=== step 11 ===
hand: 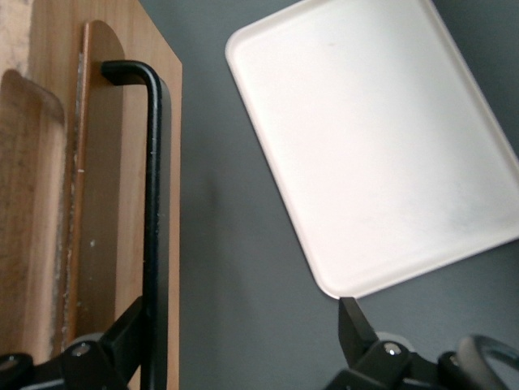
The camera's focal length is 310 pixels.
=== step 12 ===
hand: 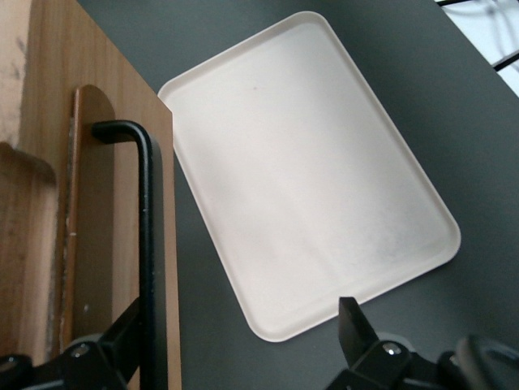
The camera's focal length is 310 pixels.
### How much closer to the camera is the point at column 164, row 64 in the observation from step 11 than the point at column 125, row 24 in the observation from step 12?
9.8 inches

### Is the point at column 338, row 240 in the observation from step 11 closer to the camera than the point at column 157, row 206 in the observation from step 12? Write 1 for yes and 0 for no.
0

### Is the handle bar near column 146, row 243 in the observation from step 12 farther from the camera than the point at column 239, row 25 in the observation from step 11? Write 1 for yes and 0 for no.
0

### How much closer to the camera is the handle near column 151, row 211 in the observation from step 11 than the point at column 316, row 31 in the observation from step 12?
12.0 inches

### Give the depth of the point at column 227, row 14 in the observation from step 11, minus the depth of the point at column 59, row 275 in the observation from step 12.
12.6 inches

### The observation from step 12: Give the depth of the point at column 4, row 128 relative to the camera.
Approximately 4.7 inches

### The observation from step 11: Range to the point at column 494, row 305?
Approximately 14.3 inches

